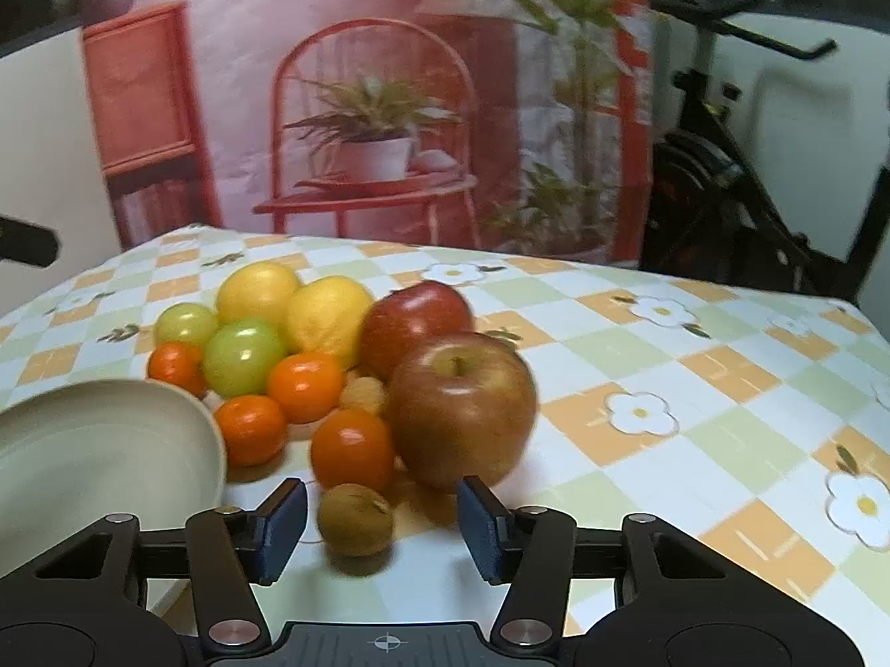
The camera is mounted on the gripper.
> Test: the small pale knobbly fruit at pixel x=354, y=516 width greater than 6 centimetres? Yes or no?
no
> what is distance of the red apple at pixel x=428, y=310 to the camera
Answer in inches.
9 inches
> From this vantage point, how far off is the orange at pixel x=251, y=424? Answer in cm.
22 centimetres
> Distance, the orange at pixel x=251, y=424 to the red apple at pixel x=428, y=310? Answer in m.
0.10 metres
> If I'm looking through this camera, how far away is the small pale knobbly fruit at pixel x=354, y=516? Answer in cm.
17 centimetres
